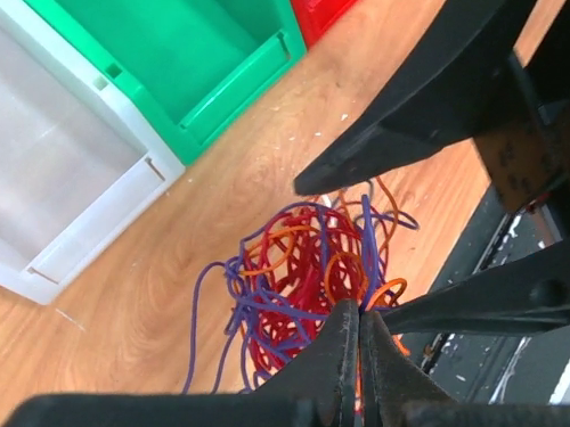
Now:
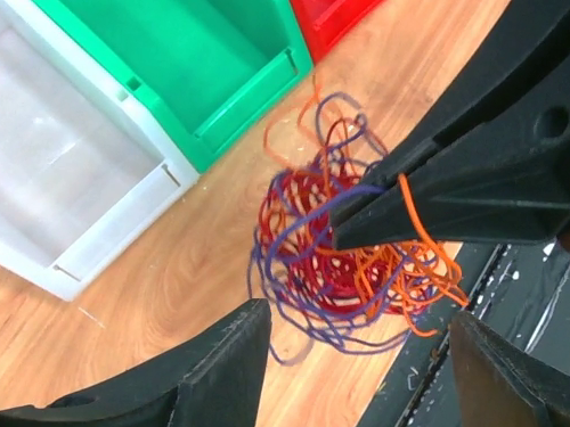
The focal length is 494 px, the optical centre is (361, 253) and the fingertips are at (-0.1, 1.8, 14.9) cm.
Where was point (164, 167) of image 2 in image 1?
[148, 161]
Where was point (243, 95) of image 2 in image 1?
[232, 82]
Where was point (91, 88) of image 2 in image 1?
[66, 73]
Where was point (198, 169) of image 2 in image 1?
[184, 161]
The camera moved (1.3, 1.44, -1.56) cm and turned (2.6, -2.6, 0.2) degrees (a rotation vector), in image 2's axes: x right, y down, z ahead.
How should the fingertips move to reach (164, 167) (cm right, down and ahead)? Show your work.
In image 1: (148, 161)
Lens distortion: small
With the camera's turn undone = (148, 161) rotated by (-2.6, 2.6, -0.2) degrees = (175, 186)
Parallax in y = 186 - 167 = 19 px
Pixels from centre = 186 - 253 = -67 px
Depth = (focal length × move down - pixels from centre × move ahead) / parallax = (494 × 1.44 - (-67) × (-1.56)) / 19 = (711.36 - 104.52) / 19 = 606.84 / 19 = 31.9 cm
Right of the camera = (x - centre x) × depth / focal length = (164 - 361) × 31.9 / 494 = -12.7 cm
Down from the camera = (y - centre y) × depth / focal length = (167 - 253) × 31.9 / 494 = -5.6 cm
Offset = (right, down, depth) - fingertips = (-12.7, -5.6, 31.9) - (-0.1, 1.8, 14.9) = (-12.6, -7.4, 17.0) cm
Between the fingers? no
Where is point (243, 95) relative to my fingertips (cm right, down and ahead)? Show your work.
In image 1: (232, 82)
Lens distortion: small
With the camera's turn undone = (232, 82) rotated by (-2.6, 2.6, -0.2) degrees = (257, 109)
Parallax in x = 257 - 243 = 14 px
Pixels from centre = 257 - 361 = -104 px
Depth = (focal length × move right - pixels from centre × move ahead) / parallax = (494 × 1.3 - (-104) × (-1.56)) / 14 = (642.2 - 162.24) / 14 = 479.96 / 14 = 34.3 cm
Right of the camera = (x - centre x) × depth / focal length = (243 - 361) × 34.3 / 494 = -8.2 cm
Down from the camera = (y - centre y) × depth / focal length = (95 - 253) × 34.3 / 494 = -11.0 cm
Offset = (right, down, depth) - fingertips = (-8.2, -11.0, 34.3) - (-0.1, 1.8, 14.9) = (-8.1, -12.8, 19.4) cm
Between the fingers? no
